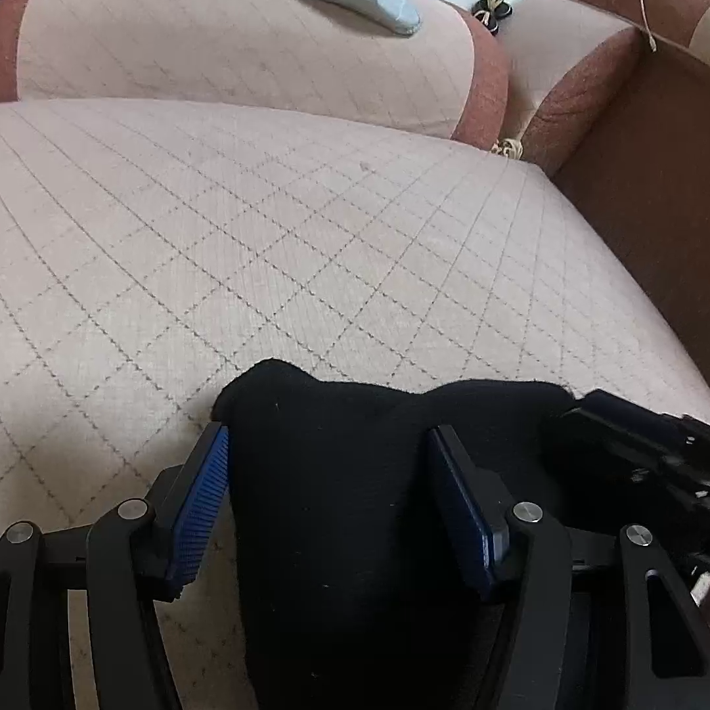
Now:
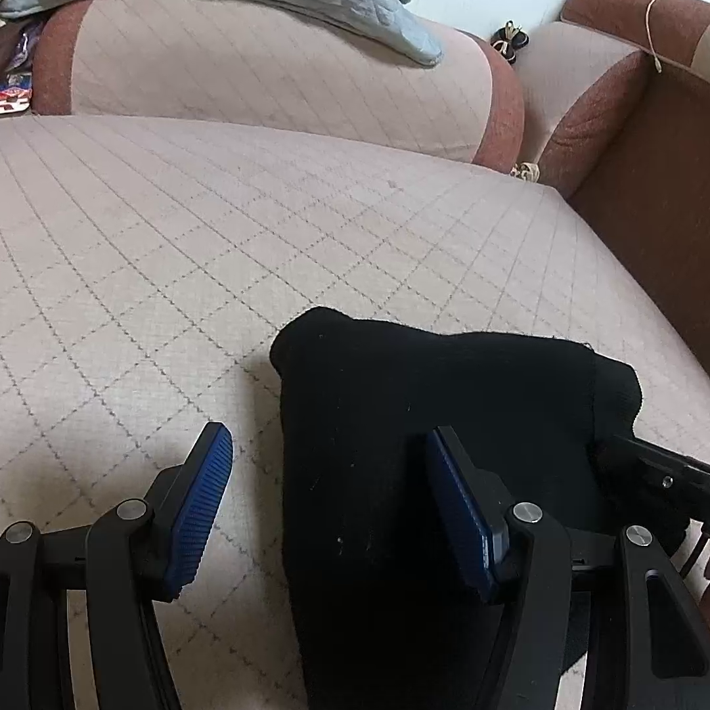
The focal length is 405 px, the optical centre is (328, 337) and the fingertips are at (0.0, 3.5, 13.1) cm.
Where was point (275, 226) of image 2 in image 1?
[228, 223]
